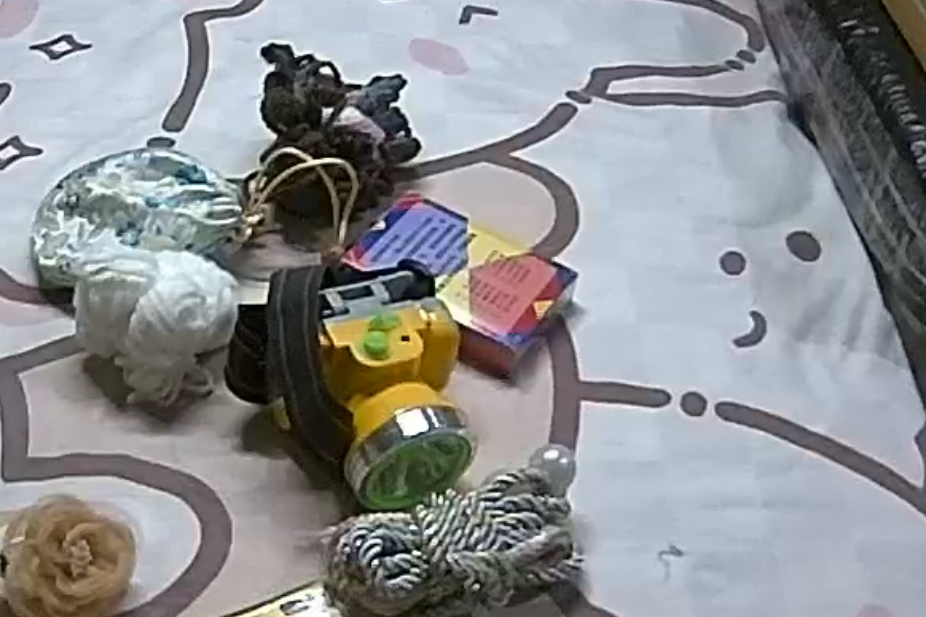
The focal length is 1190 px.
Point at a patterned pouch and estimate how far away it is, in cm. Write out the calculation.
Location: (129, 208)
Endpoints: (32, 231), (239, 192)
Apparent size = √((239 - 32)² + (231 - 192)²) = 211 px
Real size ≈ 9.7 cm
Depth = focal length · real size / apparent size = 1190 · 9.7 / 211 = 54.7 cm
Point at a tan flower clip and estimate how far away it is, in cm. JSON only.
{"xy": [58, 566], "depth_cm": 41.2}
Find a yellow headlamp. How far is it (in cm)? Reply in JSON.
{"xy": [376, 375], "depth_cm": 44.2}
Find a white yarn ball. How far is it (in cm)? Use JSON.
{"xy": [153, 311], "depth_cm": 46.4}
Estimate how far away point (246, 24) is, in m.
0.669
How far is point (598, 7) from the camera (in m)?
0.693
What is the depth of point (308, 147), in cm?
51.9
